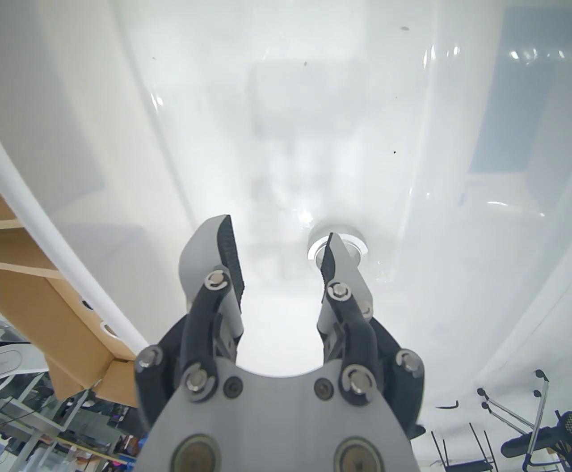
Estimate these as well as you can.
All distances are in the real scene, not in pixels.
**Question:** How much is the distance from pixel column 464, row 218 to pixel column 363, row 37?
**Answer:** Roughly 14.0cm.

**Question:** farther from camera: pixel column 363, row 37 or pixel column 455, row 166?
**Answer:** Pixel column 455, row 166, it's more distant.

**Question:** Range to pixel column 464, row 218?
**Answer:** Depth: 15.4cm.

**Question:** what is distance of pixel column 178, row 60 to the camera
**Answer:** Roughly 12.4cm from the viewpoint.

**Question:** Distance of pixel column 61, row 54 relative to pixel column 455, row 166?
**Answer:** I get 27.7cm.

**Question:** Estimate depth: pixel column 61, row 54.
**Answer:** Looks like 12.6cm.

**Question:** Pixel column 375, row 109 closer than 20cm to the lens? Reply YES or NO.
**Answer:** YES

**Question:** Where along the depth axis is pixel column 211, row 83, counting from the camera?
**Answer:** 12.9cm from the camera.

